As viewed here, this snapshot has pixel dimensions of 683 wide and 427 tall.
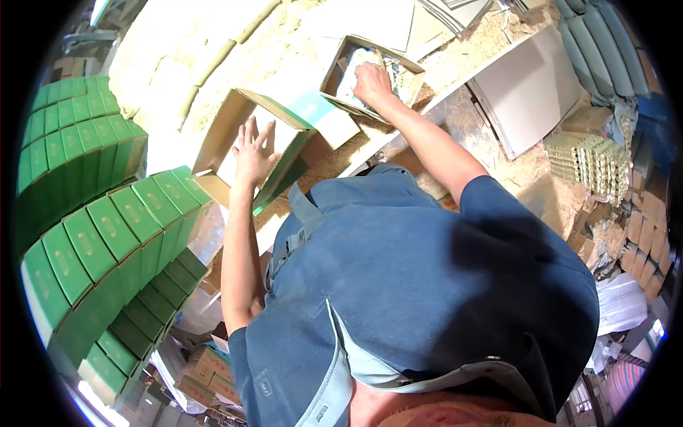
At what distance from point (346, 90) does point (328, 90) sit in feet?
0.150

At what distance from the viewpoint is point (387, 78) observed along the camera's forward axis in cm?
42.9

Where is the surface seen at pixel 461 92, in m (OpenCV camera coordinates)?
(0.693, -0.743, 1.100)

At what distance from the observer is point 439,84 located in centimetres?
53.9

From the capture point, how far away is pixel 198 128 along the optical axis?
0.555 m

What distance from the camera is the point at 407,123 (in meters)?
0.391

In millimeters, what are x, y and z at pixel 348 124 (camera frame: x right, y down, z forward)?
(-7, -230, 553)

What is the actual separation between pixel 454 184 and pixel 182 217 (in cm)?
67.4

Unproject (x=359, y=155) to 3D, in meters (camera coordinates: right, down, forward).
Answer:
(0.026, -0.176, 0.685)

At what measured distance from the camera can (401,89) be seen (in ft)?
1.674

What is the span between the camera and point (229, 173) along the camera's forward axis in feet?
1.582

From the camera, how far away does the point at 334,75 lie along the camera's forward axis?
489 mm

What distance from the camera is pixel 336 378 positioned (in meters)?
0.118

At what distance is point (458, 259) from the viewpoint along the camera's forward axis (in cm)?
15.1

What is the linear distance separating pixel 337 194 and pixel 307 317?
0.180 meters
